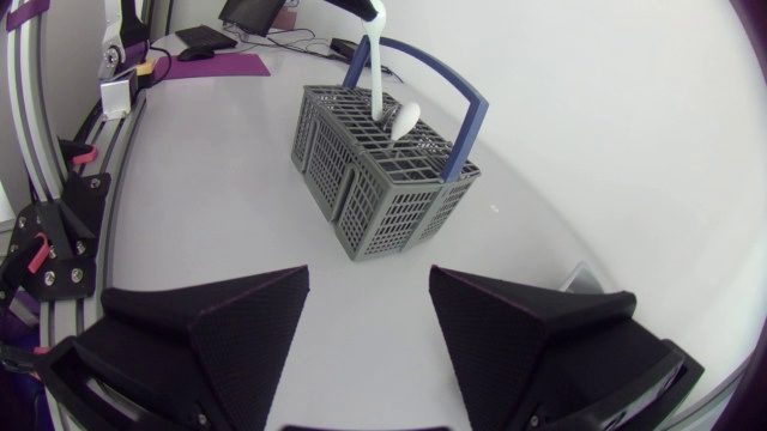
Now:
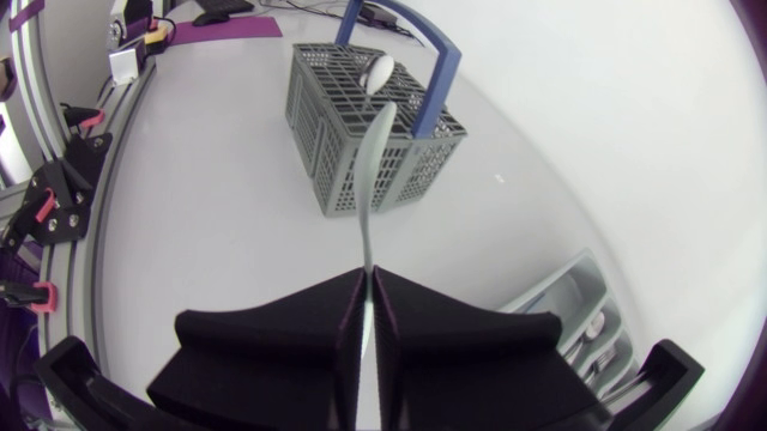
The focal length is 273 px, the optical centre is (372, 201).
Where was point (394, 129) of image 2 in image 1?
[428, 175]
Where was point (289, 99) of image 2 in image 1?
[297, 142]
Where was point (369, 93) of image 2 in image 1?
[394, 139]
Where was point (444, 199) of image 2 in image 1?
[453, 234]
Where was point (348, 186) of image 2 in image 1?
[380, 230]
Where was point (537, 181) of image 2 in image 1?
[526, 207]
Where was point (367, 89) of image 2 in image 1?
[391, 135]
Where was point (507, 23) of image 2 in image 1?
[486, 57]
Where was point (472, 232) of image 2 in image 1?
[483, 262]
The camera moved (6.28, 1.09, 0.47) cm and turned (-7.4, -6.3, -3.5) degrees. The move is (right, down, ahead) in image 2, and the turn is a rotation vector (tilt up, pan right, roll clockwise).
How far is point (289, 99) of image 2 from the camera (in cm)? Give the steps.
In image 1: (297, 142)
Lens distortion: too large to triangulate
Depth by eye ≈ 37.2 cm
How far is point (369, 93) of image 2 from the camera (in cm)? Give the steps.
In image 1: (394, 139)
Lens distortion: small
Without the rotation = (394, 139) rotated by (7.4, 6.3, 3.5) degrees = (431, 102)
Shift in x = 431 − 369 = 62 px
Pixels from centre = 431 − 372 = 59 px
Depth = (focal length × move right − pixels from centre × move ahead) / shift = (273 × 6.28 − 59 × 0.47) / 62 = (1714.44 − 27.73) / 62 = 1686.71 / 62 = 27.2 cm
